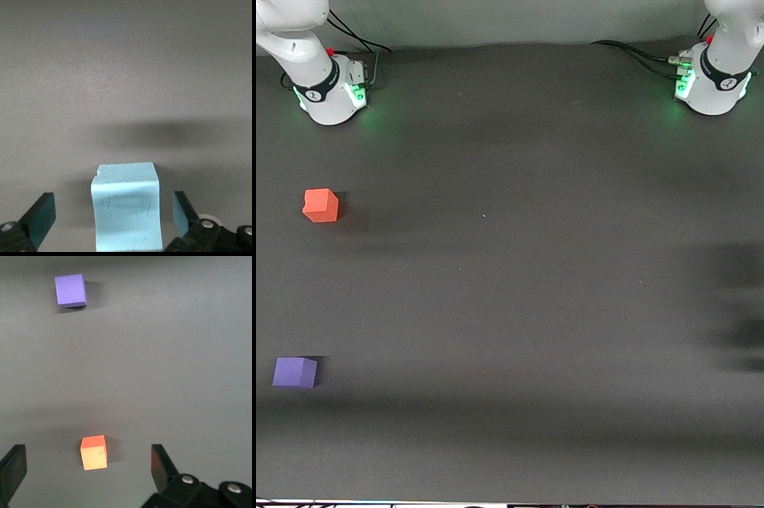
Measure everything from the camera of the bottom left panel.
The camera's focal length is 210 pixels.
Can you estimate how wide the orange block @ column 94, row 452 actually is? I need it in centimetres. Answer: 6.8 cm
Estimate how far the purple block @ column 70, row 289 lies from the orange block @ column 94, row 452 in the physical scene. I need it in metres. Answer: 0.399 m
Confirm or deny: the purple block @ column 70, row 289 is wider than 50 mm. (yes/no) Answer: Yes
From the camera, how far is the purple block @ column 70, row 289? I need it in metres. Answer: 0.478 m
